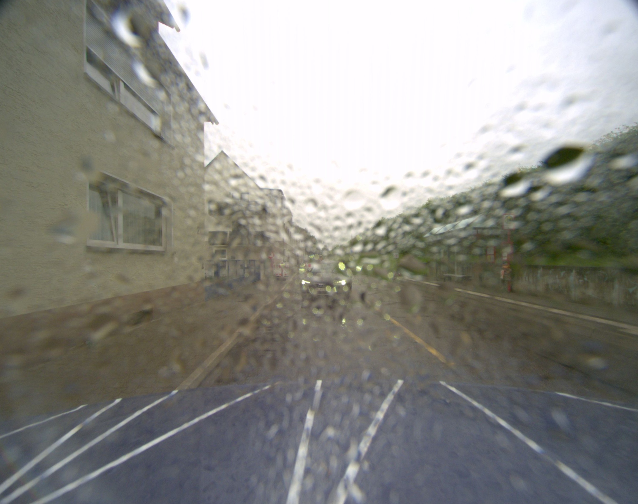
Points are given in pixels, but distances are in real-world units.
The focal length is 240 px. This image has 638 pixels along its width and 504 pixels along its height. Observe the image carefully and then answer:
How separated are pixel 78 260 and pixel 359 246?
147ft

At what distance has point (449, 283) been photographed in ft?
43.5

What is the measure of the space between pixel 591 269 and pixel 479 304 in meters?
3.06

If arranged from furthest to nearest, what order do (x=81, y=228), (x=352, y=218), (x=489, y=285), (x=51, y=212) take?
(x=352, y=218), (x=489, y=285), (x=81, y=228), (x=51, y=212)

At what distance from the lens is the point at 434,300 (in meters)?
9.50

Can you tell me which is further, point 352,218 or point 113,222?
point 352,218

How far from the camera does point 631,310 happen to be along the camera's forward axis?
5.63 m

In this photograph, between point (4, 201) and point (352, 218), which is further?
point (352, 218)

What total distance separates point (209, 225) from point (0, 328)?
76.2 ft

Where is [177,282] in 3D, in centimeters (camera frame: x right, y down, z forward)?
(-396, 86, 674)

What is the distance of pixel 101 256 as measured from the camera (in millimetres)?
4549

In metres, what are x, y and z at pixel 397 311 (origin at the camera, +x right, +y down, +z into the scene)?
(2.45, 1.86, 7.45)

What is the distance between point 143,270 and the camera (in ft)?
17.7

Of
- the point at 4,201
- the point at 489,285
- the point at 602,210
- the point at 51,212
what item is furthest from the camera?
the point at 489,285

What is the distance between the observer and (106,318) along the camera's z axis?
4.34 meters

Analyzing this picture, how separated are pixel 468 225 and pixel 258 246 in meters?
19.1

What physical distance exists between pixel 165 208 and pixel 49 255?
3.19m

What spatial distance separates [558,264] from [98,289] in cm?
1300

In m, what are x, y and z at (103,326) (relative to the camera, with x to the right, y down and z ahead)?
(-3.85, 1.34, 4.26)

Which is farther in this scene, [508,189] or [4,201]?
[508,189]

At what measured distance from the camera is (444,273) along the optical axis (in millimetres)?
15063

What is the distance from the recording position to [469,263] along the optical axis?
13.4 metres

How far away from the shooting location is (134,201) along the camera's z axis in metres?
5.41
